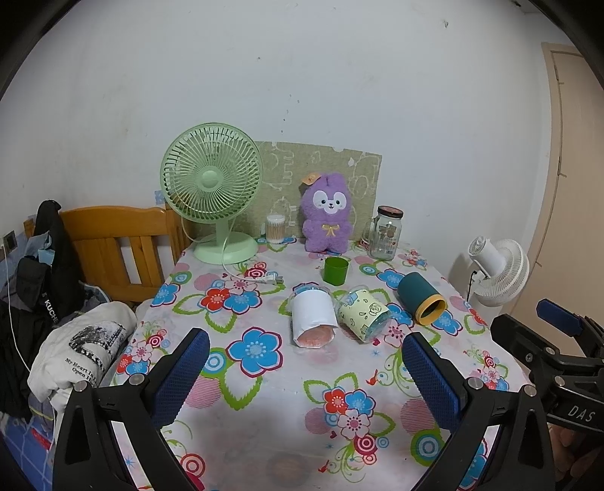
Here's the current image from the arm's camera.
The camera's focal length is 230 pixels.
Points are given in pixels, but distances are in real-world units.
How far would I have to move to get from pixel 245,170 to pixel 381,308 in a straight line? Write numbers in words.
Thirty-six centimetres

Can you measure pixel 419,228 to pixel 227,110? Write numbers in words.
Seventy-four centimetres

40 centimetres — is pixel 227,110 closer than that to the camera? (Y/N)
N

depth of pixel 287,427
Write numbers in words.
Twenty-three centimetres

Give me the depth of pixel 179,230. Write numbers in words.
Sixty-two centimetres

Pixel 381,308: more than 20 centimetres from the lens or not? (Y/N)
Y

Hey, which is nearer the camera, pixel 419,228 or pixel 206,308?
Pixel 206,308

